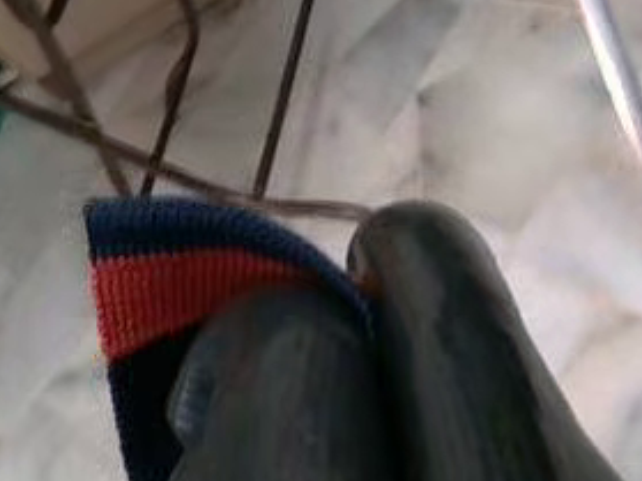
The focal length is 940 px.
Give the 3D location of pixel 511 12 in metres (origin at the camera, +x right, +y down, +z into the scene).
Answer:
(0.255, -0.302, 1.287)

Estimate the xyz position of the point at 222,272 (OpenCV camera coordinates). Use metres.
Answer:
(-0.009, 0.003, 0.085)

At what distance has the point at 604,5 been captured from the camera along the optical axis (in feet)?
2.812

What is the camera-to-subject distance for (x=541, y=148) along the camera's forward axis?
111.3 cm

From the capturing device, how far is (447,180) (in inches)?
46.74

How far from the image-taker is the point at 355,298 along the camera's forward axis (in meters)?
0.085

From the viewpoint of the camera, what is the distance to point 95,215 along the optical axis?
0.085 meters

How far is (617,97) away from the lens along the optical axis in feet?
2.864

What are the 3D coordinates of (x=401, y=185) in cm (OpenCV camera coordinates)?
(10.4, -7.0, 123.6)

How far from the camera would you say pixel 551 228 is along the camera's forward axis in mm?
1034

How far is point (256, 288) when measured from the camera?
0.276 ft

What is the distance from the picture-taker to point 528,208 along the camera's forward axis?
1074 mm
